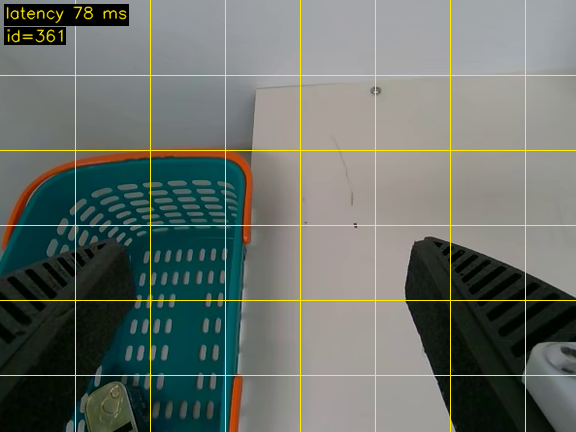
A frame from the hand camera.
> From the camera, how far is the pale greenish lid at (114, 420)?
461 mm
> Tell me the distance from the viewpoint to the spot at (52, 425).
79 mm
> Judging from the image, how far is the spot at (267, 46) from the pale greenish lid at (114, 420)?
508 mm
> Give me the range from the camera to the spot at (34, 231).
433 mm
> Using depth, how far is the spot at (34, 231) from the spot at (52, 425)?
428 mm
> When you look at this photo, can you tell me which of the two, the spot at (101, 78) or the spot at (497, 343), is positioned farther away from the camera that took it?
The spot at (101, 78)
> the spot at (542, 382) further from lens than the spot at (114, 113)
No
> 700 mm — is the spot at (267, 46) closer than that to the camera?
Yes
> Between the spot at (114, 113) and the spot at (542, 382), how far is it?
661 mm
